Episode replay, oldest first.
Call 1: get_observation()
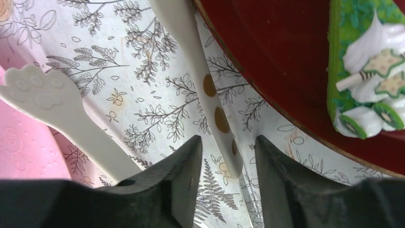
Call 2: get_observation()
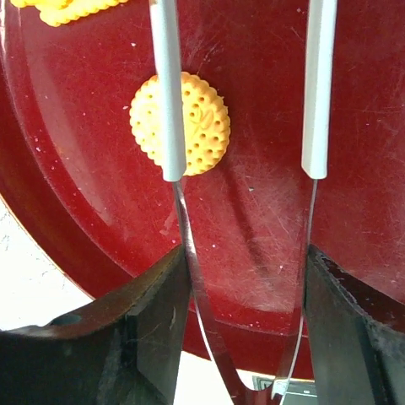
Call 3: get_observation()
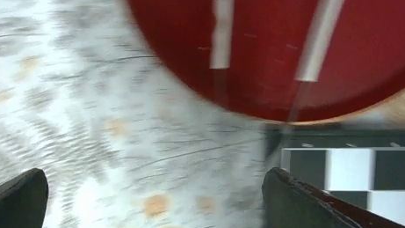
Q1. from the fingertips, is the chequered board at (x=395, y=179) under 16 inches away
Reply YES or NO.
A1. YES

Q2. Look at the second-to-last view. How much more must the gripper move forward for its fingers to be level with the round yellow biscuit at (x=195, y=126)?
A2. 2.0 inches

